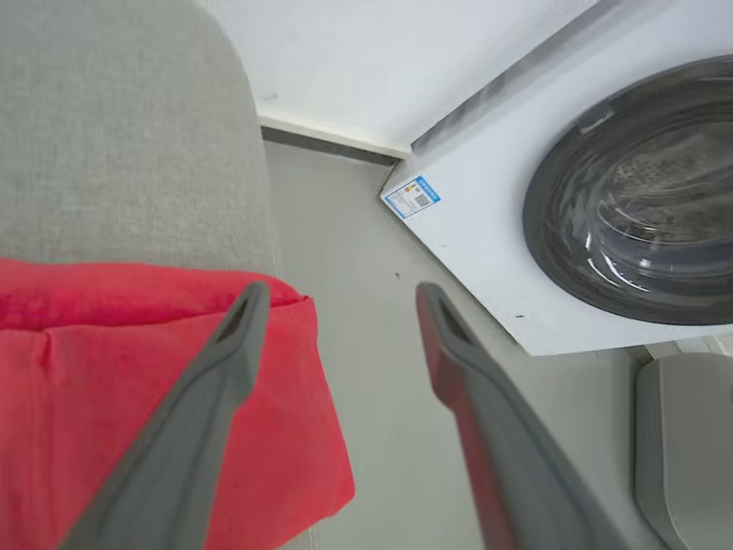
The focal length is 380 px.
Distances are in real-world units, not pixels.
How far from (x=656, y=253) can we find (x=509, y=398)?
2.699 ft

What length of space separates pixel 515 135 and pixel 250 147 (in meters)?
0.58

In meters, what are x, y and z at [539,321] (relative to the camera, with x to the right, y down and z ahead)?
(0.412, 0.110, 0.931)

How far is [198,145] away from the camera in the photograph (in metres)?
0.22

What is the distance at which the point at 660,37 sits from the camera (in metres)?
0.48

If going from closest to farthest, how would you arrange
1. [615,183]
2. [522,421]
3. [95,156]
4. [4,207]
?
[522,421] < [4,207] < [95,156] < [615,183]

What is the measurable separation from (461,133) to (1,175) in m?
0.74

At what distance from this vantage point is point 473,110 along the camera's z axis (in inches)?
29.62

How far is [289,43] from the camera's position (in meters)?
0.54

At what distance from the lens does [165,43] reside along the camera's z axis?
8.73 inches

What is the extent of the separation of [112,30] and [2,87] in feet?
0.24

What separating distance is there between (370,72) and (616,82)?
363 mm

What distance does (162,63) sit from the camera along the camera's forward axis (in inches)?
8.50

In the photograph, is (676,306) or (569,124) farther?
(676,306)

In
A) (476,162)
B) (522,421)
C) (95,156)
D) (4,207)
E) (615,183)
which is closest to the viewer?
(522,421)

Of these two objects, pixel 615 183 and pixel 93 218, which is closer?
pixel 93 218

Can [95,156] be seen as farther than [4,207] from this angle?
Yes

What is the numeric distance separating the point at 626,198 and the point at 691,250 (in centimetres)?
18.5

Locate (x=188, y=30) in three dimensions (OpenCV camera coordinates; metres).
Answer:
(-0.120, -0.166, 0.240)

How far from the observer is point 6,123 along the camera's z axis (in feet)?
0.50

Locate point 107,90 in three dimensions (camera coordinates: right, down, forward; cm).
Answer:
(-14.0, -10.0, 18.7)

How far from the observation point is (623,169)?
1.929 feet

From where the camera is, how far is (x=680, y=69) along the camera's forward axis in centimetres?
46.9
